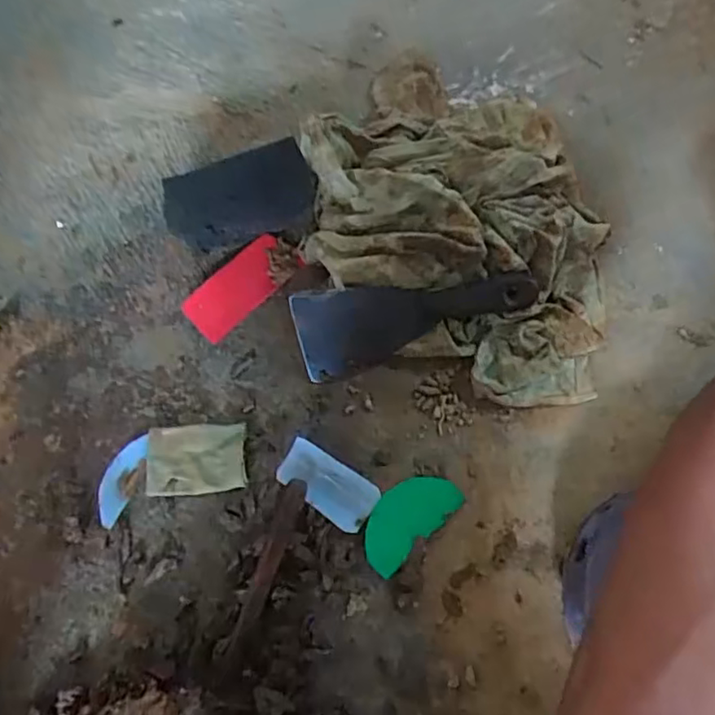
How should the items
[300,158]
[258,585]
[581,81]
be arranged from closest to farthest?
[258,585] < [300,158] < [581,81]

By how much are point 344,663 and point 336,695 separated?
2.0cm

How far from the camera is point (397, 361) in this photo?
507 mm

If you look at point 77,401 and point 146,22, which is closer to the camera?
point 77,401

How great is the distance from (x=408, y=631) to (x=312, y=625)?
6.7 cm

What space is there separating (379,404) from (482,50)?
412 millimetres

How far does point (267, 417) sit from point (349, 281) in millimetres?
126

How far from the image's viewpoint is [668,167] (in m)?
0.56

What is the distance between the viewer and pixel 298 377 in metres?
0.51

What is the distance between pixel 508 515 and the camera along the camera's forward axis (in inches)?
18.36

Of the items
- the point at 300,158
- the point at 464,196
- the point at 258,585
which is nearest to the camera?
the point at 258,585

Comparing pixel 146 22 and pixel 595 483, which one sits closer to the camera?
pixel 595 483

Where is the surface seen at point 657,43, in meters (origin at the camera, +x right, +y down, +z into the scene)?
(0.299, -0.313, 0.628)

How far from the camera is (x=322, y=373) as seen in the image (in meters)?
0.51

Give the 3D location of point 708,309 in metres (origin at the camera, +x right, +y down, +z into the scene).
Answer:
(0.291, -0.039, 0.521)

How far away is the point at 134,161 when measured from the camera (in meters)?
0.61

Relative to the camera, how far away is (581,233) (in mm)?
504

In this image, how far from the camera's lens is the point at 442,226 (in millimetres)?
476

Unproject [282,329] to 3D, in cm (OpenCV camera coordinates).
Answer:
(-6.2, -2.3, 52.1)

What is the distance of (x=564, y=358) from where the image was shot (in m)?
0.50

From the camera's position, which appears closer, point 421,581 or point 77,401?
point 421,581

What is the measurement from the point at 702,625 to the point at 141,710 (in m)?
0.34
